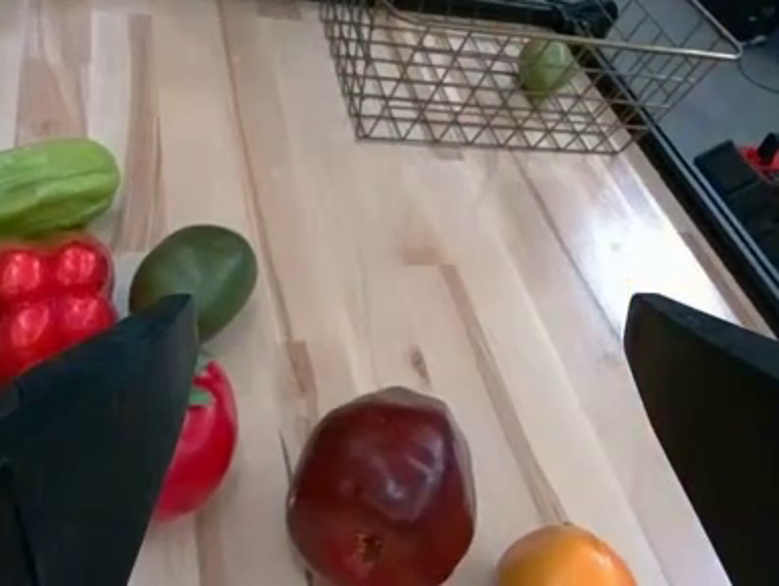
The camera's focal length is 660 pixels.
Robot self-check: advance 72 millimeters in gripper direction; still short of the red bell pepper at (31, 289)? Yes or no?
Yes.
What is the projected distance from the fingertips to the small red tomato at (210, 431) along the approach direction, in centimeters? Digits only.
10.7
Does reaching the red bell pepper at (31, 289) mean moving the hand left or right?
left
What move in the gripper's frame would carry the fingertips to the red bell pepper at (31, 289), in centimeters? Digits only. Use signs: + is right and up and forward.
-14.0, -5.9, 13.0
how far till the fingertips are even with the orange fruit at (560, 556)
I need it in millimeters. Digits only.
95
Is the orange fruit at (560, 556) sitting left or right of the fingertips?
right
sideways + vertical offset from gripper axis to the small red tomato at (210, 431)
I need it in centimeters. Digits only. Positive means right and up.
-6.9, -10.6
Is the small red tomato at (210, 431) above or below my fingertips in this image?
Below.
